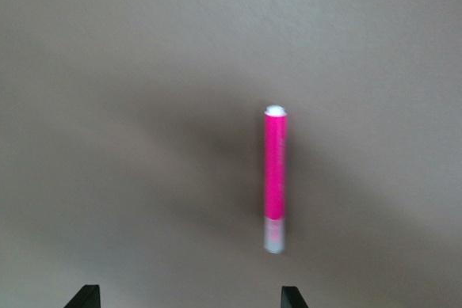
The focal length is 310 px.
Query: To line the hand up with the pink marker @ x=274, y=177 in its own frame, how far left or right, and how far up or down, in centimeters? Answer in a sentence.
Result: To center the pink marker @ x=274, y=177 on the tool axis, the gripper moves 6.3 centimeters right and 5.3 centimeters up.
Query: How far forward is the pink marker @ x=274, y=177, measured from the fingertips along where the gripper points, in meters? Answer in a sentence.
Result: The pink marker @ x=274, y=177 lies ahead of the gripper tips, along the gripper axis, by 0.097 meters.
